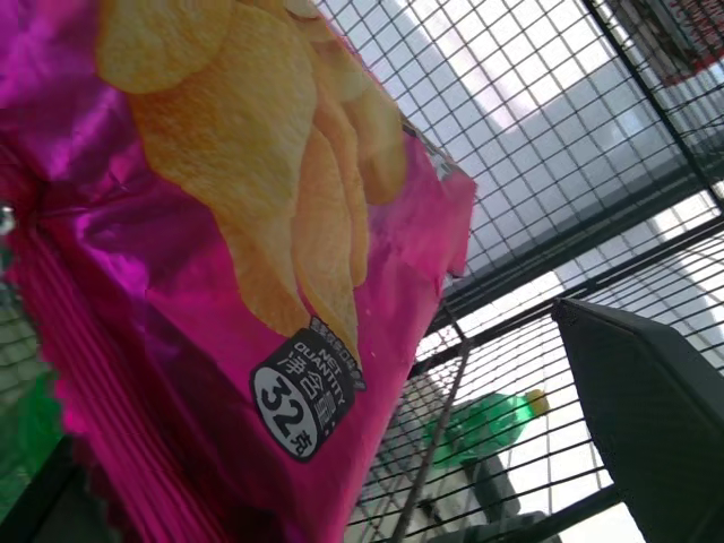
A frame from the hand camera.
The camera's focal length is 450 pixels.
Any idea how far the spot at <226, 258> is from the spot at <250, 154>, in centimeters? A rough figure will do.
Somewhere around 2 centimeters.
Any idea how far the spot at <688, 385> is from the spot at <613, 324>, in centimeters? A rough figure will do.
Somewhere around 2 centimeters.
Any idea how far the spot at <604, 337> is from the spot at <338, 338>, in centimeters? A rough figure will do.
Somewhere around 5 centimeters.
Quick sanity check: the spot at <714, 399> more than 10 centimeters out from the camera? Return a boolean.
False
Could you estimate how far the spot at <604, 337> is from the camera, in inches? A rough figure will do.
Roughly 3 inches from the viewpoint.
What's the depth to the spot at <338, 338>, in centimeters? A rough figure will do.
About 9 centimeters from the camera.
